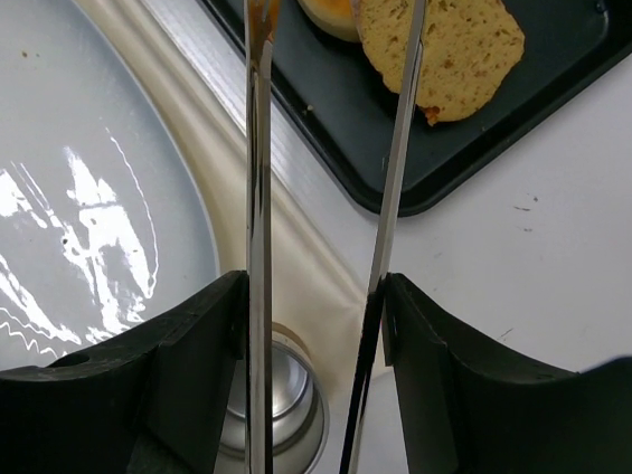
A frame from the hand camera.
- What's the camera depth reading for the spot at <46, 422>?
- About 2.1 inches
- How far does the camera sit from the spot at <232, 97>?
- About 11.2 inches
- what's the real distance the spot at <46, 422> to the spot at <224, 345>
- About 2.9 inches
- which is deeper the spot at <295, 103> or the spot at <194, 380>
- The spot at <295, 103>
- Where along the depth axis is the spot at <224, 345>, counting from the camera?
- About 4.9 inches
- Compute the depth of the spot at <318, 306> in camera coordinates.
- About 11.0 inches
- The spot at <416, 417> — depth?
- About 3.9 inches
